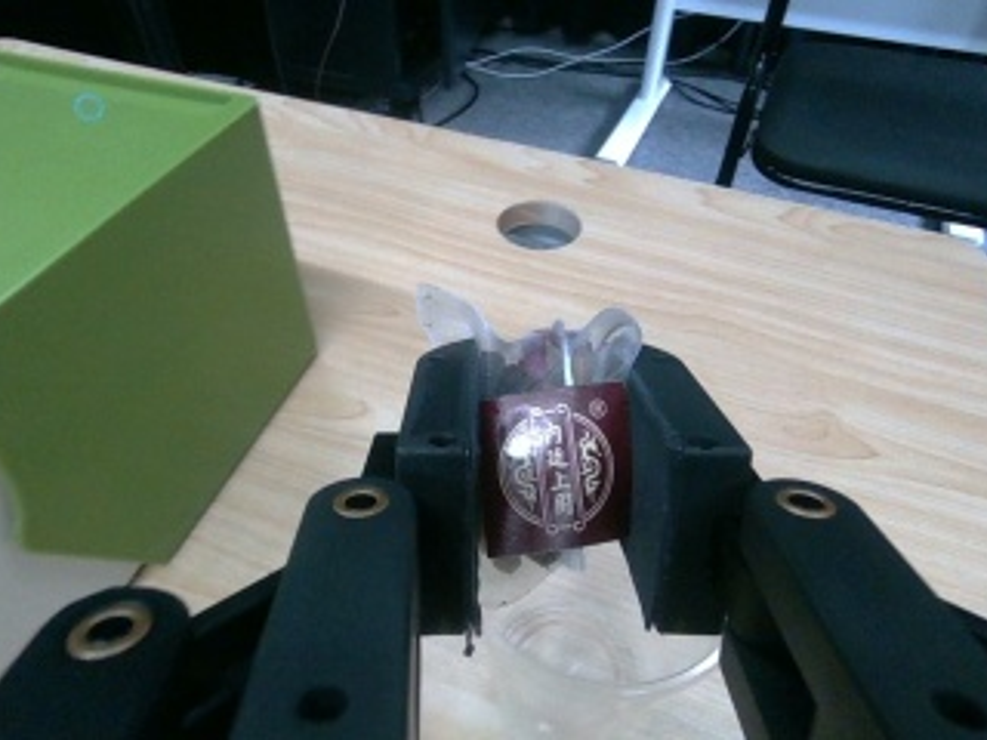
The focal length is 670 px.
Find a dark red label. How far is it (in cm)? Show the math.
Pixel: (556, 439)
Edges: (552, 390), (561, 547)
Apparent size = sqrt((561 - 552)**2 + (547 - 390)**2) = 157 px
Physical size ~ 2.1 cm
Depth = focal length * physical size / apparent size = 670 * 2.1 / 157 = 9.0 cm
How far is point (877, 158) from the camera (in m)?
0.779
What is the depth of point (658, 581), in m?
0.079
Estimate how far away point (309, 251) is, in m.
0.387
